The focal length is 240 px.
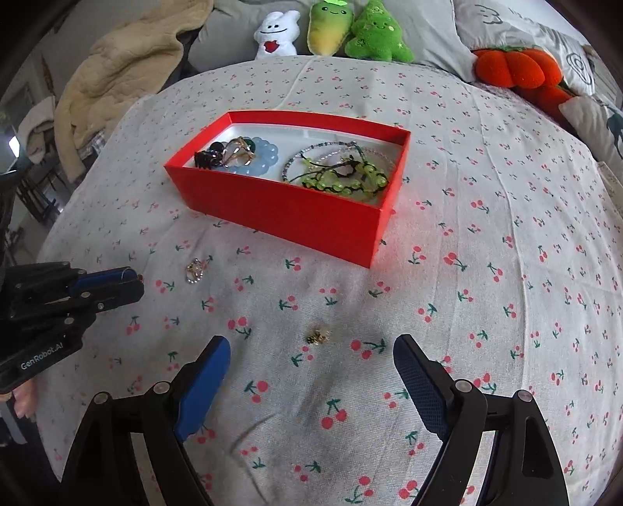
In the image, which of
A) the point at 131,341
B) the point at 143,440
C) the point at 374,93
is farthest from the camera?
the point at 374,93

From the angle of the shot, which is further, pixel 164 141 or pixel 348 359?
pixel 164 141

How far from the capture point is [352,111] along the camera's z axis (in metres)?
0.252

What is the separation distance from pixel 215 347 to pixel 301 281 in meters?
0.070

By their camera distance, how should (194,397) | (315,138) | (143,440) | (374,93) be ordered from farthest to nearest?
(374,93) → (315,138) → (143,440) → (194,397)

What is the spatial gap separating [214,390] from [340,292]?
91 mm

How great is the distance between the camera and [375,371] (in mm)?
119

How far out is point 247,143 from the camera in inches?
6.43

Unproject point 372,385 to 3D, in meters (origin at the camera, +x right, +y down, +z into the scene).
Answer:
(0.032, 0.060, 0.116)

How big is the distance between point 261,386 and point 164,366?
0.070 metres

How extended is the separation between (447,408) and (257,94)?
439mm

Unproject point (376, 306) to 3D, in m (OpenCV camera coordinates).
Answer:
(0.037, 0.019, 0.136)

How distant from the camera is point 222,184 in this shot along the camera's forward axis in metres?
0.146

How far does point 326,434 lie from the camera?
10.4cm

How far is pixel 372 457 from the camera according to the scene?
0.308 feet

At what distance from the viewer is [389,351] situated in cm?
12.3

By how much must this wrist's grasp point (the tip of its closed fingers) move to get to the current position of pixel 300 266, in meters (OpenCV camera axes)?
(-0.009, -0.041, 0.029)

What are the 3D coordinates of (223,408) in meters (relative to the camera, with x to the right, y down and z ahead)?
(-0.051, 0.077, 0.114)

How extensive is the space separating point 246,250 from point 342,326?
8.8 centimetres

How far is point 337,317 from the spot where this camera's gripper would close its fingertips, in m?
0.019

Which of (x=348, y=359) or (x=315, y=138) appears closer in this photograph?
(x=348, y=359)

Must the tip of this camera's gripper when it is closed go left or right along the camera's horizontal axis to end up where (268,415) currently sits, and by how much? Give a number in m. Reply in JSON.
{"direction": "left", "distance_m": 0.025}

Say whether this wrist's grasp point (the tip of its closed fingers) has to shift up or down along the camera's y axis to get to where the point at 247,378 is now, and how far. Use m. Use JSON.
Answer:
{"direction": "down", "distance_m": 0.023}

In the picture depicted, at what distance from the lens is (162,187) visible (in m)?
0.216

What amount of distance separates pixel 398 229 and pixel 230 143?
0.147 meters

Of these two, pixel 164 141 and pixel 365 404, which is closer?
pixel 365 404

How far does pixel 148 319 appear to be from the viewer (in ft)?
0.480
